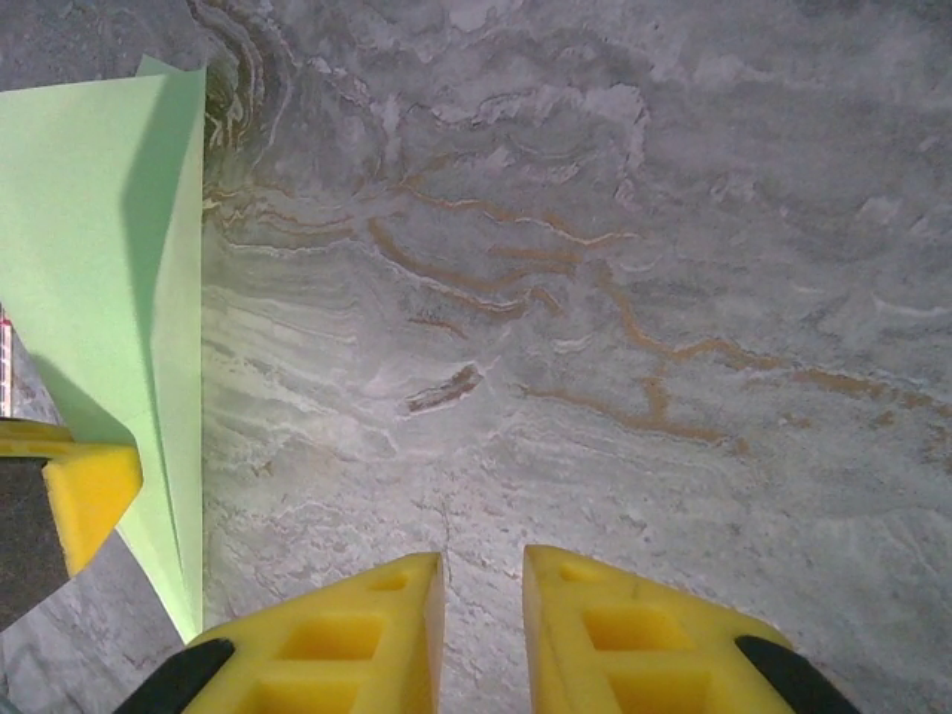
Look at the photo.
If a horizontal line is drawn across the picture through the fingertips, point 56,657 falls below it.
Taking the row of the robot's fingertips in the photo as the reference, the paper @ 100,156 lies above it.
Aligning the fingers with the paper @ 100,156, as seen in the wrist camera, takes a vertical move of 5.0 cm up.
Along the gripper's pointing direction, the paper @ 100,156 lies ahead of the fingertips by 14.0 cm.
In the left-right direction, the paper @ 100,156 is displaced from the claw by 13.1 cm left.
